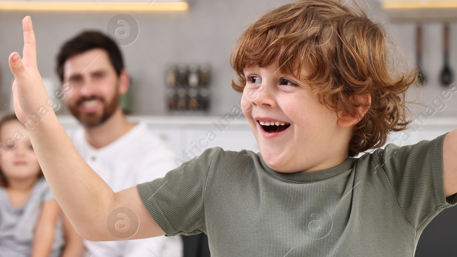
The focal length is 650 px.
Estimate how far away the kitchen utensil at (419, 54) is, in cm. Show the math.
Edge pixels: (417, 23), (422, 85)
Physical span ≈ 34.6 cm
Span in the image = √((422 − 417)² + (85 − 23)²) = 62 px
Depth = focal length × physical span / span in the image = 650 × 34.6 / 62 = 362.7 cm
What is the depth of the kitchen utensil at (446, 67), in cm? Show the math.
Edge pixels: (446, 22), (446, 86)
Physical span ≈ 35.7 cm
Span in the image = 86 − 22 = 64 px
Depth = focal length × physical span / span in the image = 650 × 35.7 / 64 = 362.6 cm
